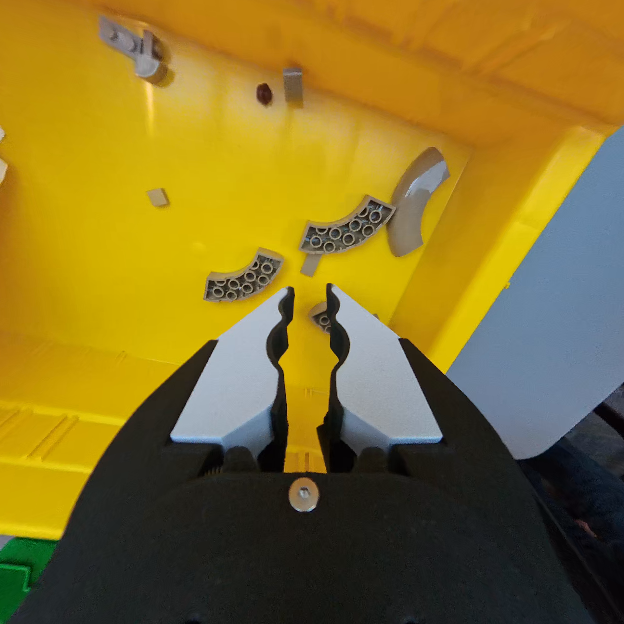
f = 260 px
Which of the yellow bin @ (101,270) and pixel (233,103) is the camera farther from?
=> yellow bin @ (101,270)
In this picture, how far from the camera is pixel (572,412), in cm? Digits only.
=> 23.1
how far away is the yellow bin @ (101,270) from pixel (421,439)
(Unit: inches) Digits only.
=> 7.5
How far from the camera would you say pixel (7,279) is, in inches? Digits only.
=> 6.3
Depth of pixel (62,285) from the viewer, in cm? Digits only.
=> 16.3
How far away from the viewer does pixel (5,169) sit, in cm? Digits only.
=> 12.7
